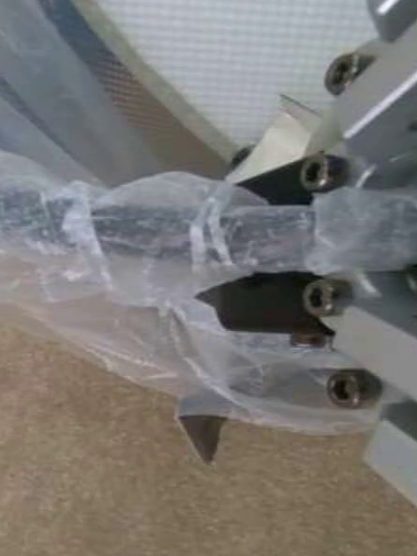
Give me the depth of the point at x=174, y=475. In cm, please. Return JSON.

{"answer_cm": 36.4}

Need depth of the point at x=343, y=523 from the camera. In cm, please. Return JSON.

{"answer_cm": 31.1}

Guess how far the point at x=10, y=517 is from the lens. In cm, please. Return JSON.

{"answer_cm": 40.7}

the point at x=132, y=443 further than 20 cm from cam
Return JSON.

{"answer": true}

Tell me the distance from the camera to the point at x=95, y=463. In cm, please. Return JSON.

{"answer_cm": 39.2}

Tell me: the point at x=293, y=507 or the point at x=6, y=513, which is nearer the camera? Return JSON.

{"answer": "point at x=293, y=507"}

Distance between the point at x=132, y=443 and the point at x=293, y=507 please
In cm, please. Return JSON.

{"answer_cm": 11.7}

